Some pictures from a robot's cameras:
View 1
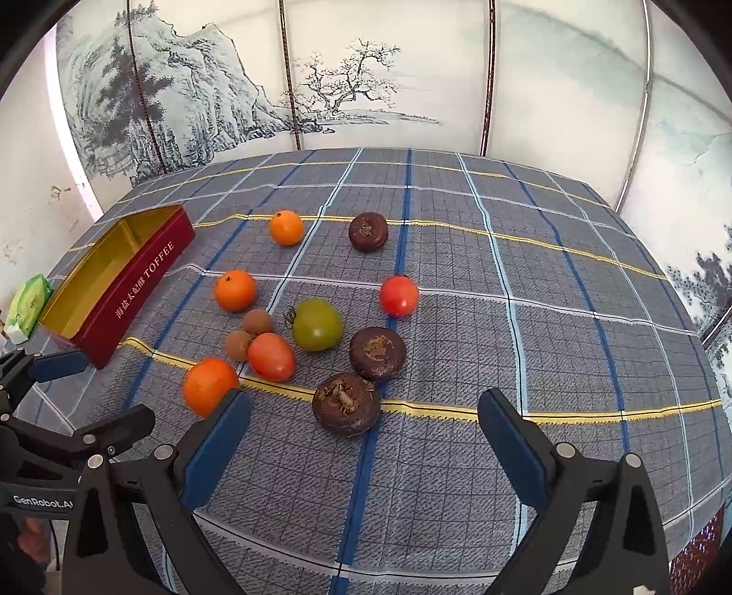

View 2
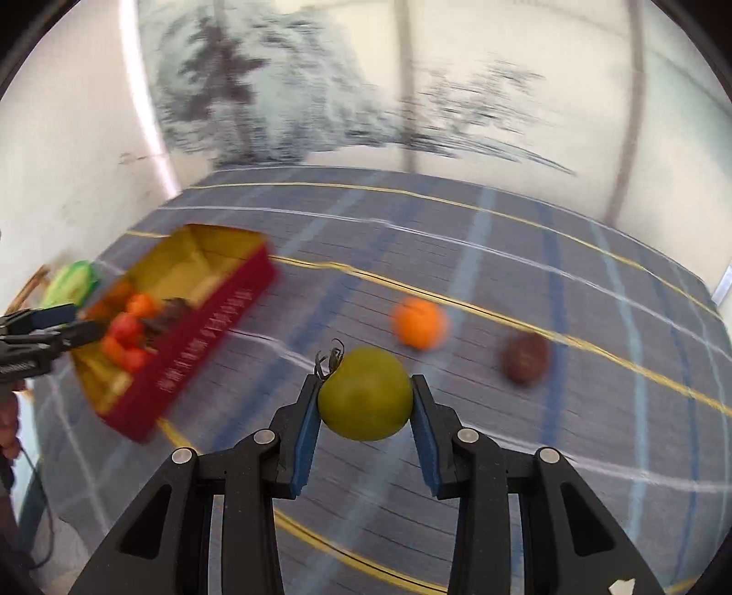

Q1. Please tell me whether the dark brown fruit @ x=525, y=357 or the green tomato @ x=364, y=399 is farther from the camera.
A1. The dark brown fruit

